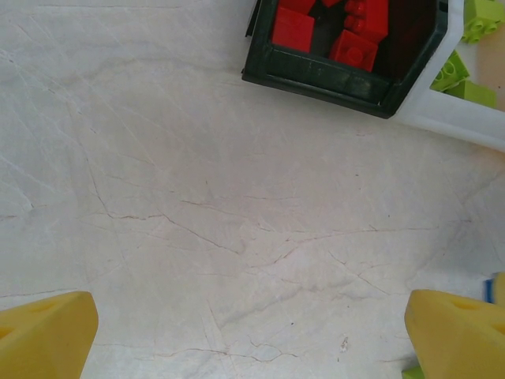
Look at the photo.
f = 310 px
[request] Please give the horizontal and the vertical move that line up the jaws with the black container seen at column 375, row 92.
[reply] 9.4 centimetres to the right, then 3.8 centimetres up
[request] Camera distance of the green brick seen at column 467, row 90?
[reply] 25.1 centimetres
[request] What lateral offset do the fingertips have to make up to be aligned with the green brick seen at column 467, row 90?
[reply] 18.0 centimetres to the right
[request] What's the left-right separation from the fingertips to the red lego seen at column 351, row 50?
[reply] 8.2 centimetres to the right
[request] Please estimate how far the black container lies ahead of the gripper tips along its pointing axis.
[reply] 16.6 centimetres
